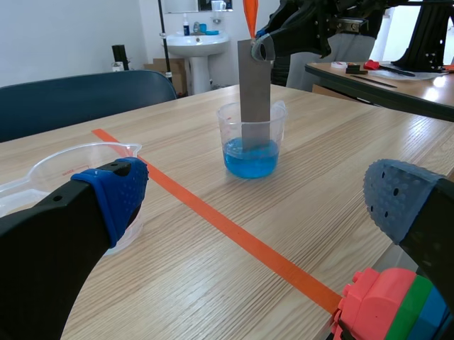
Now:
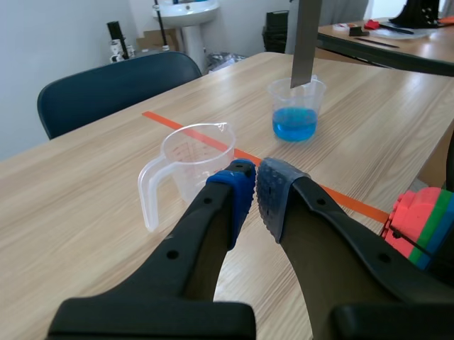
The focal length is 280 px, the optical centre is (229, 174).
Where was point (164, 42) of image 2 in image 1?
[168, 69]
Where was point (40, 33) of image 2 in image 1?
[46, 49]
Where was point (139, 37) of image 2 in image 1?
[148, 63]
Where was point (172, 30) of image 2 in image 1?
[180, 59]
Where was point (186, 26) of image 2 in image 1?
[193, 57]
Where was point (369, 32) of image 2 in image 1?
[368, 71]
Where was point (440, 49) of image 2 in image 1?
[442, 93]
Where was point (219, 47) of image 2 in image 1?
[226, 80]
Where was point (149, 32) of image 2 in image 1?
[158, 60]
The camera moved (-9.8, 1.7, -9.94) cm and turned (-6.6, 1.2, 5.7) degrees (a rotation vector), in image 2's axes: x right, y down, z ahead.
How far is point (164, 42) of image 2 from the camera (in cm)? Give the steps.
Same point in image 1: (168, 69)
Lens distortion: small
Corrected for the turn = (168, 69) rotated by (6.6, -1.2, -5.7) degrees = (146, 37)
Parallax in x = 146 - 164 = -18 px
Pixels from centre = 146 - 229 = -83 px
Depth = (focal length * move right - pixels from centre * move ahead) / parallax = (280 * (-9.8) - (-83) * (-9.94)) / (-18) = (-2744 - 825.02) / (-18) = -3569.02 / (-18) = 198.3 cm
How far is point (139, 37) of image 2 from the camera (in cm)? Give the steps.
Same point in image 1: (148, 63)
Lens distortion: small
Corrected for the turn = (148, 63) rotated by (6.6, -1.2, -5.7) degrees = (124, 32)
Parallax in x = 124 - 139 = -15 px
Pixels from centre = 124 - 229 = -105 px
Depth = (focal length * move right - pixels from centre * move ahead) / parallax = (280 * (-9.8) - (-105) * (-9.94)) / (-15) = (-2744 - 1043.7) / (-15) = -3787.7 / (-15) = 252.5 cm
